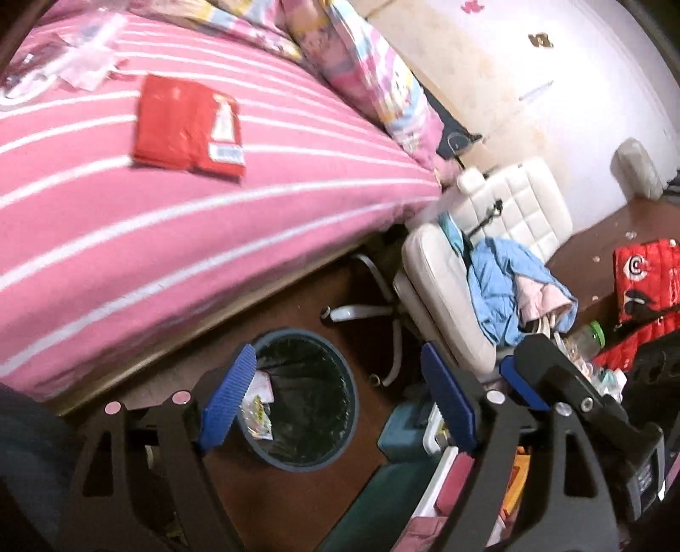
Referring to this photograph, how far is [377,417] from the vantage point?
924mm

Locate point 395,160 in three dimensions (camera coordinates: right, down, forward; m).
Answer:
(0.189, -0.380, 0.776)

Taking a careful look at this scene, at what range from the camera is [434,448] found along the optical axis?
0.694 meters

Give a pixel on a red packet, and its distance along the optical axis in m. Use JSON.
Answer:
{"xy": [187, 128], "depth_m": 0.212}

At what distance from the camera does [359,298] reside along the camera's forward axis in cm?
116.3

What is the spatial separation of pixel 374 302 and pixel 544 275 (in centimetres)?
77.3

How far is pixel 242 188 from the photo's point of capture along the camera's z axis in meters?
0.283

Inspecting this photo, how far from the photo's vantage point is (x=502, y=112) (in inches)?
45.49

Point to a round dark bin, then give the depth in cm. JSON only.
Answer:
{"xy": [298, 336], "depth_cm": 48.9}

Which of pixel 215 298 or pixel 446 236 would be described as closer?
pixel 215 298

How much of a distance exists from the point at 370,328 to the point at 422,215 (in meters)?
0.567

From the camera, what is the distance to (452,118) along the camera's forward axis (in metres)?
1.226

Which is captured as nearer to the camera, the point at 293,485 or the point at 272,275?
the point at 272,275

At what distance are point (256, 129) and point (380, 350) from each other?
996 millimetres

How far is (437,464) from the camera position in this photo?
0.628 metres

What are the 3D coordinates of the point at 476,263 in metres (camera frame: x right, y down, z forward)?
(0.517, -0.051, 0.880)

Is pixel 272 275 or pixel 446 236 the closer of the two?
pixel 272 275

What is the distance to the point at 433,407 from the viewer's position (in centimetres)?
81.4

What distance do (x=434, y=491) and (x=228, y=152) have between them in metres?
0.869
